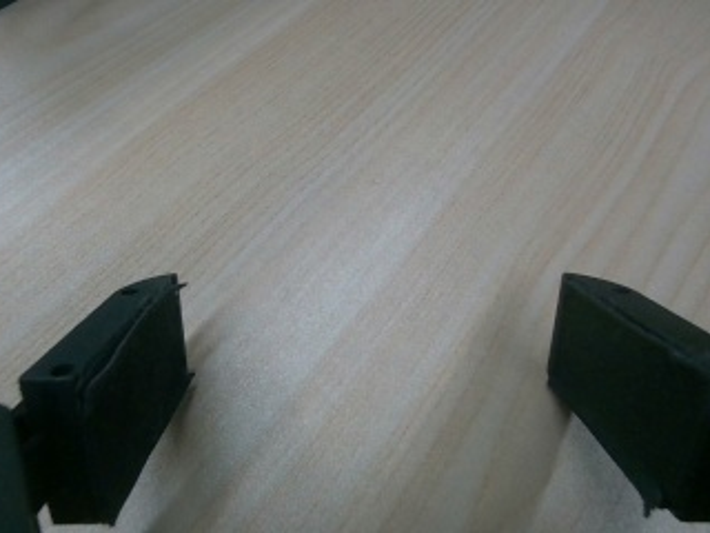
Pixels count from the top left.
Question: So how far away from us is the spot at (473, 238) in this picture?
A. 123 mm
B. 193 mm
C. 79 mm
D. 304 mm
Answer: A. 123 mm

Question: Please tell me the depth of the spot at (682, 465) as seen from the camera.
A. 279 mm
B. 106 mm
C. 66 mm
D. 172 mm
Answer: C. 66 mm

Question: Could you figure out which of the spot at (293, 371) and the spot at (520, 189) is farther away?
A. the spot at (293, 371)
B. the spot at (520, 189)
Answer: B. the spot at (520, 189)

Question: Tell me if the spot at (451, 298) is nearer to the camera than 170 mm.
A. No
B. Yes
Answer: B. Yes

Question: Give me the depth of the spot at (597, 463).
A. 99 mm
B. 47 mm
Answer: A. 99 mm

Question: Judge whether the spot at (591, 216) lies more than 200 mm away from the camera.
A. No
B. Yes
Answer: A. No

